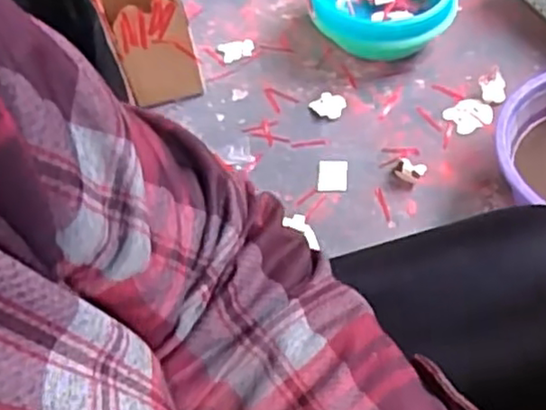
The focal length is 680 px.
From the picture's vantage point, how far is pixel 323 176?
3.241 ft

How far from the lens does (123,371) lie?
225 millimetres

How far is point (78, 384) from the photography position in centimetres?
20.7

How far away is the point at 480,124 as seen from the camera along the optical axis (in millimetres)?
1012

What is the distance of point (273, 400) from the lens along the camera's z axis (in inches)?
11.02

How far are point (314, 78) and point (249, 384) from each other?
890 mm

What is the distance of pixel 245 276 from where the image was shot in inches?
11.76

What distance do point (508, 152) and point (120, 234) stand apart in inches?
29.01

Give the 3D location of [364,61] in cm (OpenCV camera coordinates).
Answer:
(15.3, -23.6, 111.2)

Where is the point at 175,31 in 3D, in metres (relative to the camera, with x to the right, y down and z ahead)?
(-0.138, -0.254, 1.018)

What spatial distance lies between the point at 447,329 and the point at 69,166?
0.732 feet

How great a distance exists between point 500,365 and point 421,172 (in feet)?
2.090

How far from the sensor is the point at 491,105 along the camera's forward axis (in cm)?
103.6

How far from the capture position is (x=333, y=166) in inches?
39.39

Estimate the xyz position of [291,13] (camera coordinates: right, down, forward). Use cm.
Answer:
(3.8, -34.4, 122.5)

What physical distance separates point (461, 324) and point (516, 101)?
0.621 m

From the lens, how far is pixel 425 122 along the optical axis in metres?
1.025
